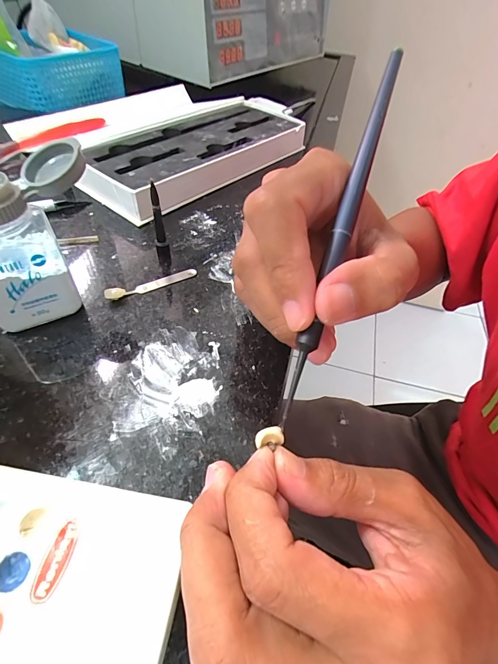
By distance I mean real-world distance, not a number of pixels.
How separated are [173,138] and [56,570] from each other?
31.6 cm

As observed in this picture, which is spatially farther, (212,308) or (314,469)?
(212,308)

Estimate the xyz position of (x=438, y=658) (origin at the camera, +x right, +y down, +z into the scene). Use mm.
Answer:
(48, 82, 87)

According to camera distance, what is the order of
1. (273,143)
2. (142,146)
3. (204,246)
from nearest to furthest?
(204,246) → (142,146) → (273,143)

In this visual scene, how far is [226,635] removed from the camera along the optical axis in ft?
0.28

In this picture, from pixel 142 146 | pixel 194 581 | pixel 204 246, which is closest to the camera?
pixel 194 581

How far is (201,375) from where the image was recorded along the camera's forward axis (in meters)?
0.17

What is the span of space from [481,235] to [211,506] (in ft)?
1.00

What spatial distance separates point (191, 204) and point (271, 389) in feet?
0.59

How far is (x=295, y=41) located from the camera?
22.35 inches

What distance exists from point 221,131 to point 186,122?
0.117 feet

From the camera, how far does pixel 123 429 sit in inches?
5.98

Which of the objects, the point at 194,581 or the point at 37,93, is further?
the point at 37,93

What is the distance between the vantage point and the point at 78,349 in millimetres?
177

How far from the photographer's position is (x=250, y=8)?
0.47m

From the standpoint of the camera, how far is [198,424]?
15.6 centimetres

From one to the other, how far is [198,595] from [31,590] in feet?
0.18

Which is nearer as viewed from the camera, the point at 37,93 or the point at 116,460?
the point at 116,460

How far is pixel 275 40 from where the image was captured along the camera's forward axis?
53.3cm

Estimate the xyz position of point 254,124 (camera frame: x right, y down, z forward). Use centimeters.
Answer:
(0.6, -20.5, 34.2)

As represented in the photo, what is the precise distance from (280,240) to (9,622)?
0.14m

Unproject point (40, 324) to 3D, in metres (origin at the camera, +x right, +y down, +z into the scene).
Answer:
(-0.110, -0.004, 0.184)

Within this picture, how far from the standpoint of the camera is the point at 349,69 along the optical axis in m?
0.73
